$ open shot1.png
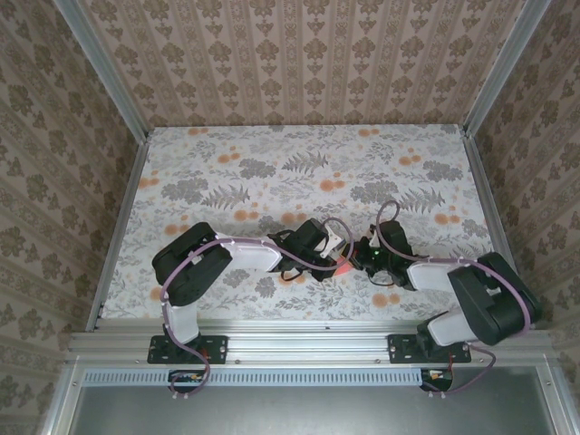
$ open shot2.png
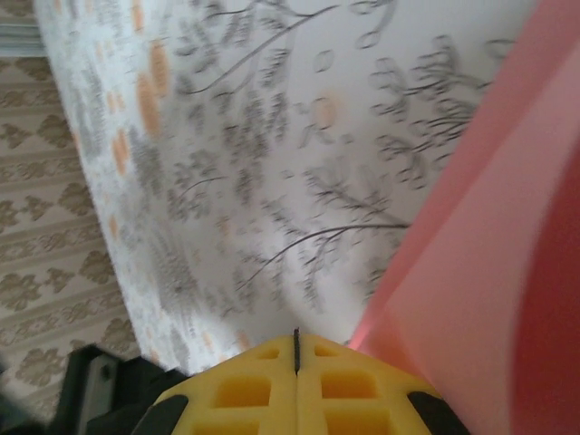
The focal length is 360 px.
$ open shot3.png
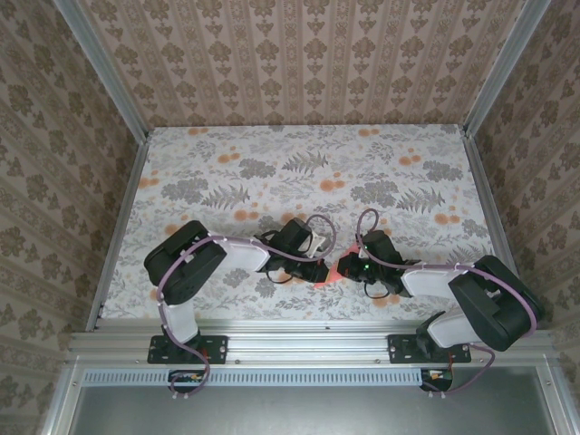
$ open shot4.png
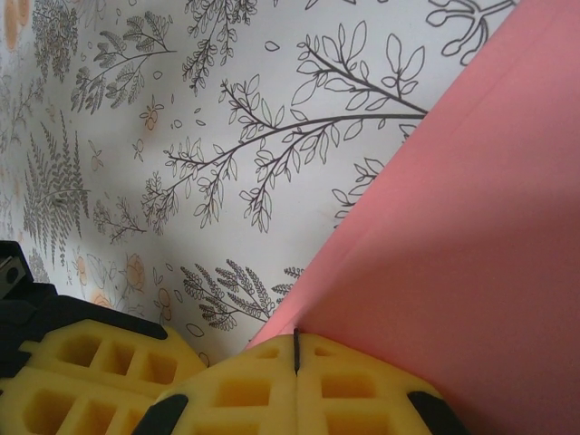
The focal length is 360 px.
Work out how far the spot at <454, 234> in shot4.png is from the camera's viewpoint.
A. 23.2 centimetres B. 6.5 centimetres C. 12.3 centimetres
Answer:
B
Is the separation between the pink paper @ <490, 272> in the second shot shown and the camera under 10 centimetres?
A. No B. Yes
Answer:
B
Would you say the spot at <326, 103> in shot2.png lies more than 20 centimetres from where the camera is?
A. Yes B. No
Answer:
B
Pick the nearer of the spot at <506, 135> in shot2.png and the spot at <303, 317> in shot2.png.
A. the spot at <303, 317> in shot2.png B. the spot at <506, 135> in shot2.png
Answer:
B
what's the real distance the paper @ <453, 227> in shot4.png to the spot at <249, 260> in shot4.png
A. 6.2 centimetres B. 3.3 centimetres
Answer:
A
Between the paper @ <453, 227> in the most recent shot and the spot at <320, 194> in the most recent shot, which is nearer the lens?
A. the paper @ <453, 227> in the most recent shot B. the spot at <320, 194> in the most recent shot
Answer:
A
